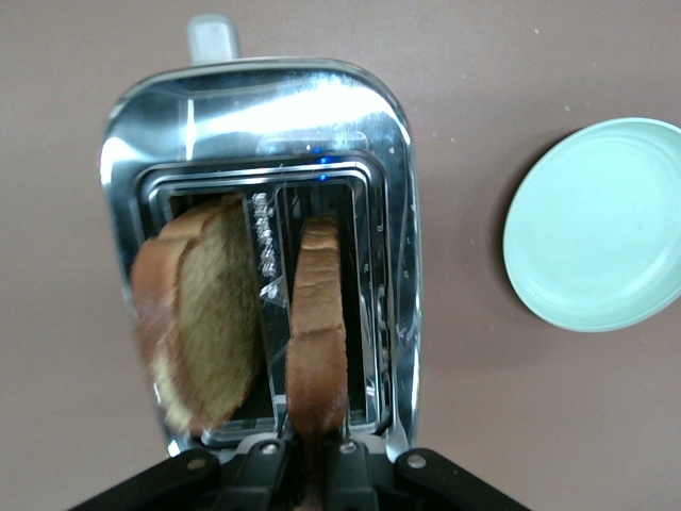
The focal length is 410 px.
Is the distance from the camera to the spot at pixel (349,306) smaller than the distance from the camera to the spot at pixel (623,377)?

yes

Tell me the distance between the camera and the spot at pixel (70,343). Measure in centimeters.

41.0

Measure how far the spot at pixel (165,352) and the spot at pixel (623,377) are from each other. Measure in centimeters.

48.1

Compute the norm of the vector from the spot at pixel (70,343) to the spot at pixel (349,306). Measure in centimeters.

34.4

